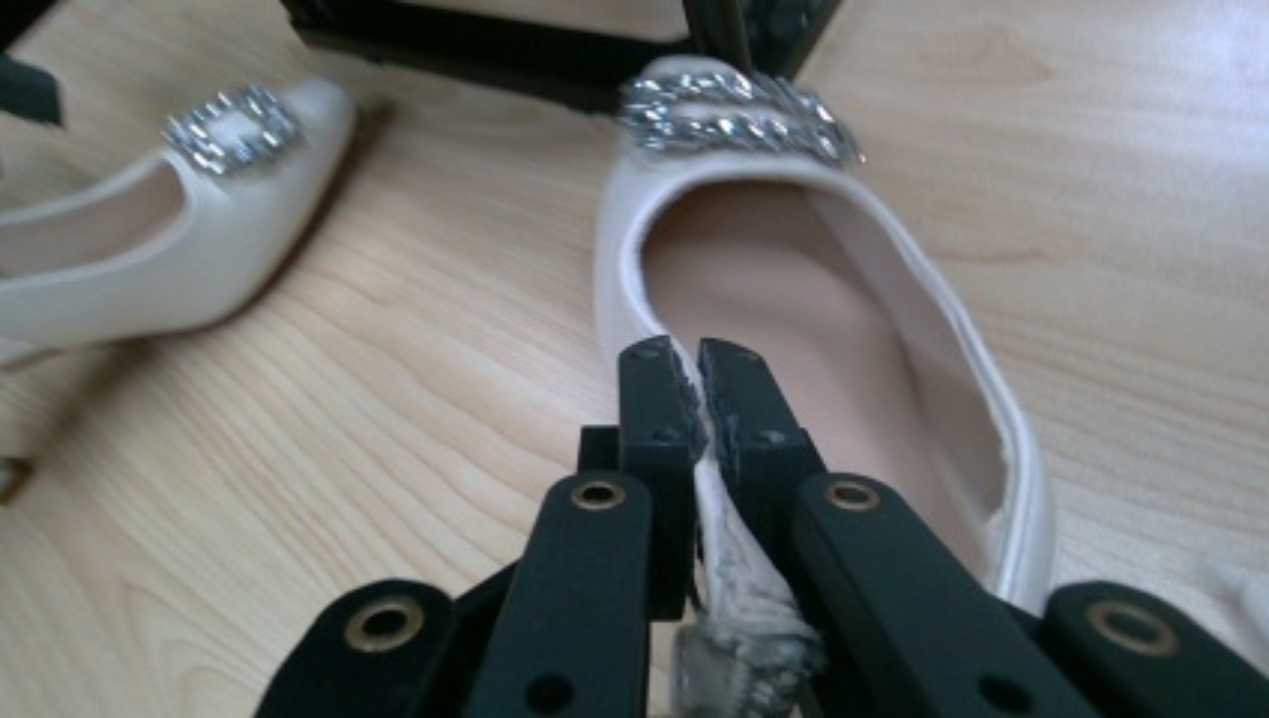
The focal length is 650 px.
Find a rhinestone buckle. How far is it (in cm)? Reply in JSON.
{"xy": [225, 148], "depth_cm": 23.6}
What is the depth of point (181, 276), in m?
0.23
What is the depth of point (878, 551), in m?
0.06
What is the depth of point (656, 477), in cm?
7.9
